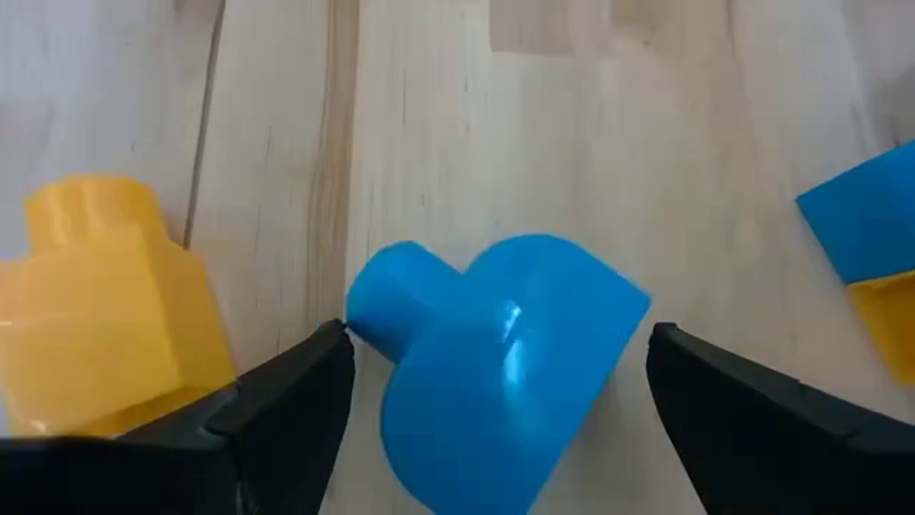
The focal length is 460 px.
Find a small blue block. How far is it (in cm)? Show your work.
Position in the image: (492, 351)
Opposite edges: (395, 475), (536, 235)
Apparent size = √((536 - 395)² + (475 - 235)²) = 278 px
Physical size ≈ 5.6 cm
Depth = focal length × physical size / apparent size = 460 × 5.6 / 278 = 9.3 cm
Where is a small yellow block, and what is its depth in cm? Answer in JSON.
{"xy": [99, 309], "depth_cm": 9.2}
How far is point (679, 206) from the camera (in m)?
0.145
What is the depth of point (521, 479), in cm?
8.6
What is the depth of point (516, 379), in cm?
8.7
